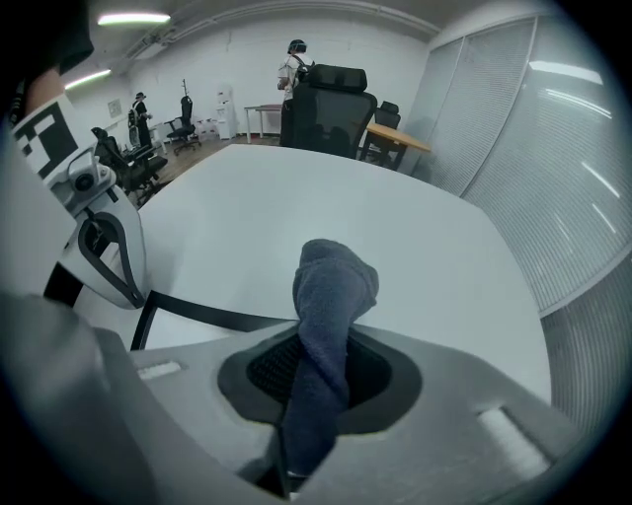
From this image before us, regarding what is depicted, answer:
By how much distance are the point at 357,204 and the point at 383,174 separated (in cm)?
20.8

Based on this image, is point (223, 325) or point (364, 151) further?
point (364, 151)

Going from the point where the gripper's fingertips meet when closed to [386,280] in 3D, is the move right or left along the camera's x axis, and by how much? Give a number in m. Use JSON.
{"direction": "right", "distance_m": 0.091}

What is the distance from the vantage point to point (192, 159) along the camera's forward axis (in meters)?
2.066

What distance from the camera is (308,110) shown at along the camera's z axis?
0.757 m

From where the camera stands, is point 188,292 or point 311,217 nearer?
point 188,292

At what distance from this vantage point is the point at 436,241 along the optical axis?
23.4 cm

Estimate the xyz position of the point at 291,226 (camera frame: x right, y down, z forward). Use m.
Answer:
(-0.036, -0.031, 0.207)

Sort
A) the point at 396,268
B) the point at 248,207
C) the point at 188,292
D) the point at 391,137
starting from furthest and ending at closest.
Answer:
the point at 391,137, the point at 248,207, the point at 396,268, the point at 188,292

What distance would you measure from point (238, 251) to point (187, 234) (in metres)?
0.094

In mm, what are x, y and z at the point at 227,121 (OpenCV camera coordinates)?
(-2020, -2839, 2449)

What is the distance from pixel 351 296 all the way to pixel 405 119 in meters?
3.662

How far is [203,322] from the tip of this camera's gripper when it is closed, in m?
0.099

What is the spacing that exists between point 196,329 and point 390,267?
0.227 meters

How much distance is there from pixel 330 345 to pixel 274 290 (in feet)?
0.300

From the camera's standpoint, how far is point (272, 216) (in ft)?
0.703

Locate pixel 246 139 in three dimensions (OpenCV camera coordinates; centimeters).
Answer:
(-158.7, -242.0, 271.3)

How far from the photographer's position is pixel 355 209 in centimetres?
25.1

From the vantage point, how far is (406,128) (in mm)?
2160

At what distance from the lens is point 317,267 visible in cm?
9.8

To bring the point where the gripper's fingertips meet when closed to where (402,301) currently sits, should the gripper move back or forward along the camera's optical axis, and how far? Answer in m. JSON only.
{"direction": "forward", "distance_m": 0.050}

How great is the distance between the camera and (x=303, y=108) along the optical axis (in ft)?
2.466

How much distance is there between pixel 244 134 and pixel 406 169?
3.623 metres

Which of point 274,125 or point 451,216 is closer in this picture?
point 451,216

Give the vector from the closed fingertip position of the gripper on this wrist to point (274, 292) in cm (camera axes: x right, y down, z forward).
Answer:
(-3.8, -0.8, 4.0)

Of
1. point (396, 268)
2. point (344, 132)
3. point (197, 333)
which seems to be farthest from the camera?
point (344, 132)

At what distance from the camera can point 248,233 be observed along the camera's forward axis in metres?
0.189
